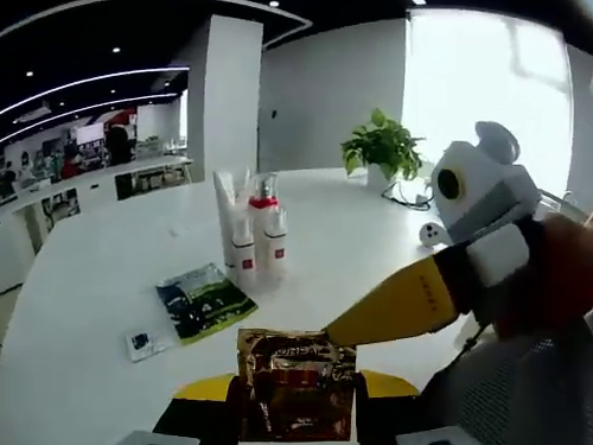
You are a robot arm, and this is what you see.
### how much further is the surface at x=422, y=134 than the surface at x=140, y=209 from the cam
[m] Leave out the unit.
1.36

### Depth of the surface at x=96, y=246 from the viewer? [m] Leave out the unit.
0.48

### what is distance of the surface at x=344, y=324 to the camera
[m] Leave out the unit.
0.10

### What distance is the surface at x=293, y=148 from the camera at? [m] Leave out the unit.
3.24

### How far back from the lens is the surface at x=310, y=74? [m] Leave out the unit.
2.83

